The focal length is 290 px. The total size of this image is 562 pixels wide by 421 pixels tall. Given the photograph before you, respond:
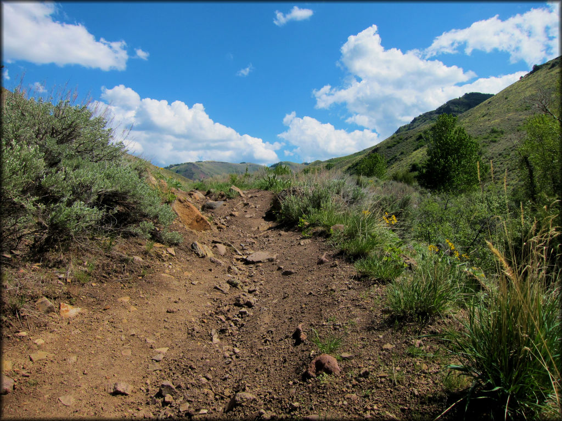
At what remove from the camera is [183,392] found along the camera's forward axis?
239cm

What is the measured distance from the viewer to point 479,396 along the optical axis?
1.78 meters

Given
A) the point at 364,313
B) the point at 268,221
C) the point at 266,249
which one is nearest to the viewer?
the point at 364,313

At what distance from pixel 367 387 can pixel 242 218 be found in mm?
6187

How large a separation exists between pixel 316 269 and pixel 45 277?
327 centimetres

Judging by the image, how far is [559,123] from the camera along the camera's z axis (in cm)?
1125

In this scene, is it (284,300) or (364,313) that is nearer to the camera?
(364,313)

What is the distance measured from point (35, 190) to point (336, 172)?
8785mm

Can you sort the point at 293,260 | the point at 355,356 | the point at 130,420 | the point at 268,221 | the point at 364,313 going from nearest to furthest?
1. the point at 130,420
2. the point at 355,356
3. the point at 364,313
4. the point at 293,260
5. the point at 268,221

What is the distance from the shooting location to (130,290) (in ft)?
11.6

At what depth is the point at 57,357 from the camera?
2369 millimetres

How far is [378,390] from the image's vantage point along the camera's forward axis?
206cm

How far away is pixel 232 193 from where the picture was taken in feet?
31.6

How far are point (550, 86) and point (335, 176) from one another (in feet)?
137

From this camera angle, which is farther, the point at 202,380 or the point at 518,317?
the point at 202,380

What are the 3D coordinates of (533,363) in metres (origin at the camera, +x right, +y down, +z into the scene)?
(1.39, 0.84, 1.61)

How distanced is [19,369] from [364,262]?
11.7ft

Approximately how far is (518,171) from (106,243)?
63.0 ft

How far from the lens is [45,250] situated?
10.8 feet

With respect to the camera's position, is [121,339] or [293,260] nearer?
[121,339]

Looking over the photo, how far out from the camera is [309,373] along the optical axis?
231 cm

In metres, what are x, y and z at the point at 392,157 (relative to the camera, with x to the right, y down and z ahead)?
(25.35, -12.15, 66.62)

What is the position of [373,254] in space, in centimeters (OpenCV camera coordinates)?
(131, 63, 416)
